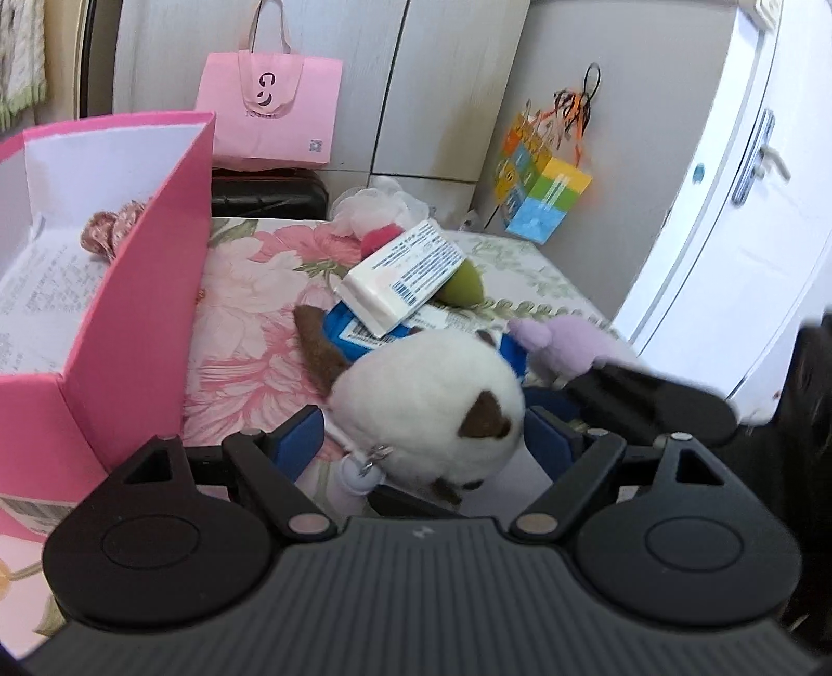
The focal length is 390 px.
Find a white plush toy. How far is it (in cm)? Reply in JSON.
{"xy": [437, 398], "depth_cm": 13.4}
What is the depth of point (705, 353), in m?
0.87
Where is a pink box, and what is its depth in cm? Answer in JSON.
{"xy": [93, 336], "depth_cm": 6.6}
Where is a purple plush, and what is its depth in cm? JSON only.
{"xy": [567, 343], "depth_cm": 24.2}
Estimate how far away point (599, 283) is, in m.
0.72
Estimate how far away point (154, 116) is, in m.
0.22
